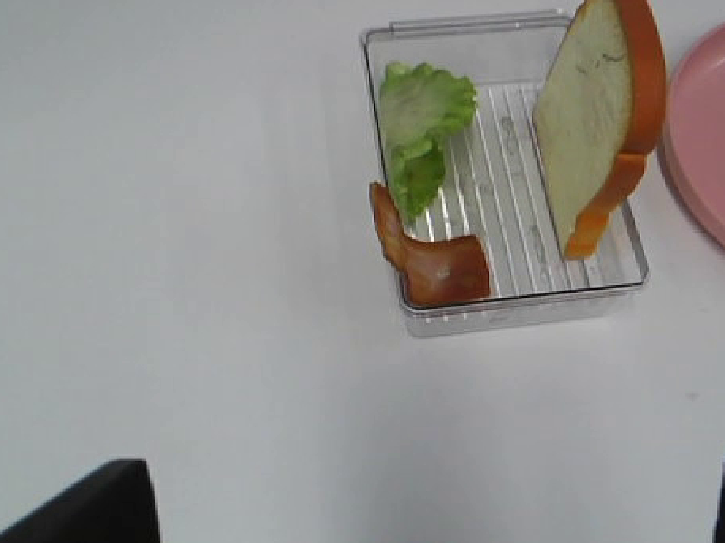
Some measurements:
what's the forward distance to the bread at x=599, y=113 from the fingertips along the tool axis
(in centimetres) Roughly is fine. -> 31
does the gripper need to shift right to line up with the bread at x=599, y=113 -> Yes.
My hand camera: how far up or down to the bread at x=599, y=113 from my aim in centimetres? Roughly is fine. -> up: 2
